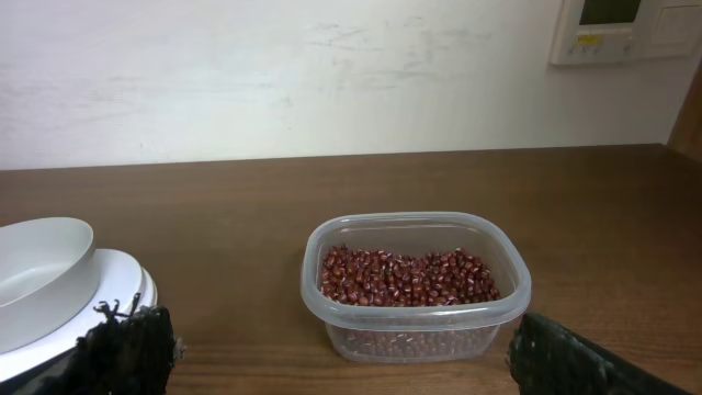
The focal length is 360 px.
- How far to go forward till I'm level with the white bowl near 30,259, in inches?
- About 7.4 inches
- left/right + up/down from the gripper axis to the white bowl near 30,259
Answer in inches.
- Left 11.2 inches, down 4.3 inches
